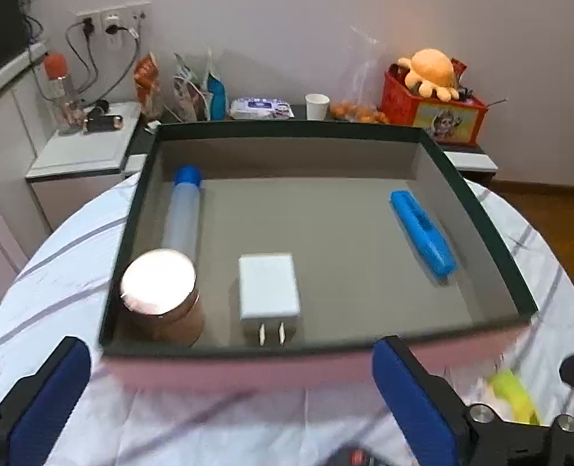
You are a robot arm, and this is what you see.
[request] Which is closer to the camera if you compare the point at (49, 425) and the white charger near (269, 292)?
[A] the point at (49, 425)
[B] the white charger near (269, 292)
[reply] A
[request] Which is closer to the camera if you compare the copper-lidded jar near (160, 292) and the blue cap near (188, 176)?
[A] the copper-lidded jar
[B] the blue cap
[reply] A
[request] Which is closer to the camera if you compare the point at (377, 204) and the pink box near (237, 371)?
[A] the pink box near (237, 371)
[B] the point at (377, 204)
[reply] A
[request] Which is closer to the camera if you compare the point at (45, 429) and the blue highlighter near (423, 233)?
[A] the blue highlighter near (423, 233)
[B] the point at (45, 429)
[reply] B
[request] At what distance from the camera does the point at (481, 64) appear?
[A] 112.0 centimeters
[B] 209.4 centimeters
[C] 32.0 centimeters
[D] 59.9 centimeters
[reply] A
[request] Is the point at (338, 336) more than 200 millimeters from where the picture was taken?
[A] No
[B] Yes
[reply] B
